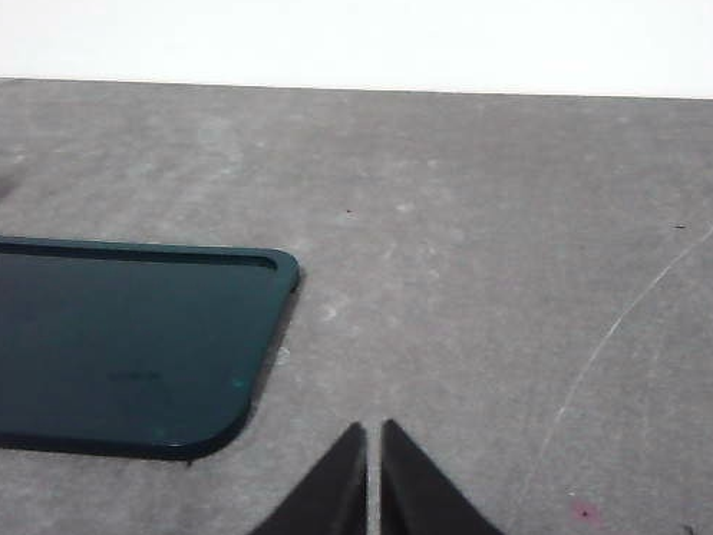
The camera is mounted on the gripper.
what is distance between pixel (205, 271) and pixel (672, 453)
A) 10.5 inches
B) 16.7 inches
A)
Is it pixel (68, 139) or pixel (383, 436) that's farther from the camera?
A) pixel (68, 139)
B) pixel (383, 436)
A)
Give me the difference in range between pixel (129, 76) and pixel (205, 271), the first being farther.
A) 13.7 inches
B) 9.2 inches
A)
